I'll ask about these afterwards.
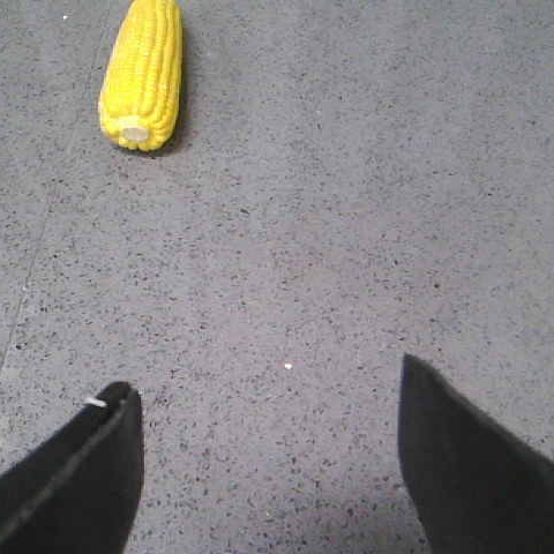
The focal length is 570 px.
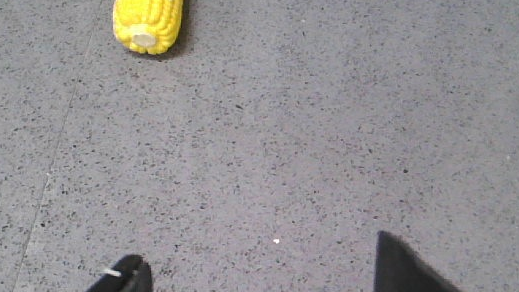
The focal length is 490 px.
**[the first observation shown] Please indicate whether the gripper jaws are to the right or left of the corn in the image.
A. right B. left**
A. right

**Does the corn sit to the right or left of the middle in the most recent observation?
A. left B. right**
A. left

